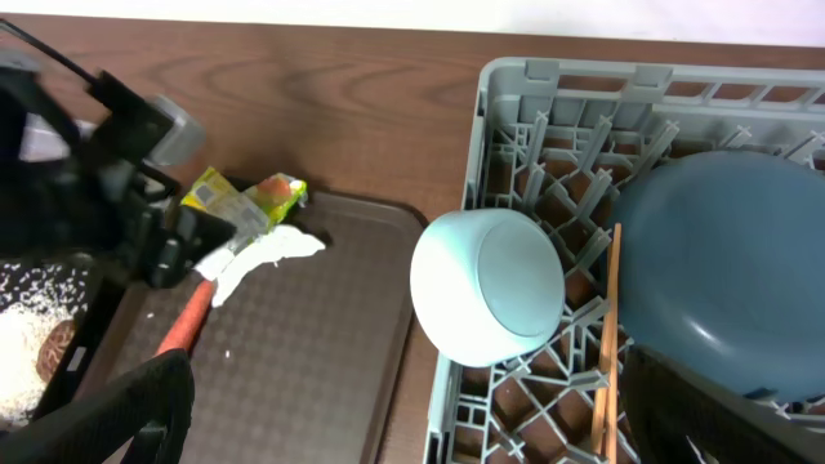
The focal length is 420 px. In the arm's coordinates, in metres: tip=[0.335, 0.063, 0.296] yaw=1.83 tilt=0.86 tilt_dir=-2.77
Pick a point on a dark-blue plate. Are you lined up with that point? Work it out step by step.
Dark-blue plate: at (730, 276)
Going straight down, the gripper lands at: (452, 408)
Error right in the picture ≈ 0.197 m
Error up in the picture ≈ 0.084 m
Picture right, in the arm's axes = (cos(yaw), sin(yaw)) = (cos(1.83), sin(1.83)) = (-0.256, 0.967)
Picture up, in the arm's axes = (-sin(yaw), cos(yaw)) = (-0.967, -0.256)
Move = error right · picture right + error up · picture up = 0.197 · (-0.256, 0.967) + 0.084 · (-0.967, -0.256) = (-0.132, 0.169) m
Goal = tip + move = (0.335, 0.063) + (-0.132, 0.169) = (0.203, 0.232) m
Distance to move = √((-0.132)² + 0.169²) = 0.214 m
Lined up (within 0.02 m)? 0.214 ≥ 0.02, so no
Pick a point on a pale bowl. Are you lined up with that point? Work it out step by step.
Pale bowl: at (489, 285)
Going straight down, the gripper lands at: (452, 408)
Error right in the picture ≈ 0.028 m
Error up in the picture ≈ 0.071 m
Picture right, in the arm's axes = (cos(yaw), sin(yaw)) = (cos(1.83), sin(1.83)) = (-0.256, 0.967)
Picture up, in the arm's axes = (-sin(yaw), cos(yaw)) = (-0.967, -0.256)
Move = error right · picture right + error up · picture up = 0.028 · (-0.256, 0.967) + 0.071 · (-0.967, -0.256) = (-0.076, 0.009) m
Goal = tip + move = (0.335, 0.063) + (-0.076, 0.009) = (0.259, 0.072) m
Distance to move = √((-0.076)² + 0.009²) = 0.077 m
Lined up (within 0.02 m)? 0.077 ≥ 0.02, so no
